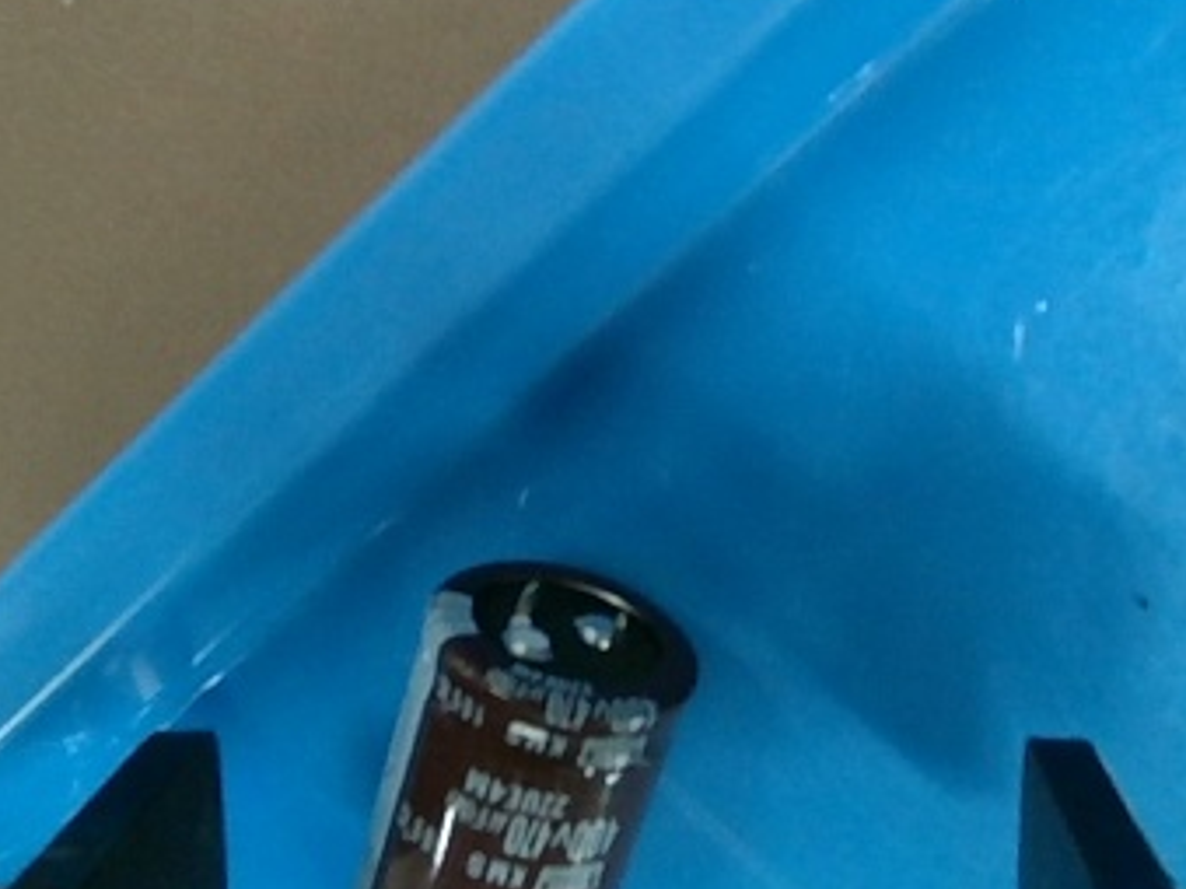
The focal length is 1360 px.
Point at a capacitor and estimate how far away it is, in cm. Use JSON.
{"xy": [551, 684], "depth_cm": 13.7}
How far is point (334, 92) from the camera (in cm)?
15.6
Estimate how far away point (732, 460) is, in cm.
15.5
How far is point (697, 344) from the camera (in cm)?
15.3
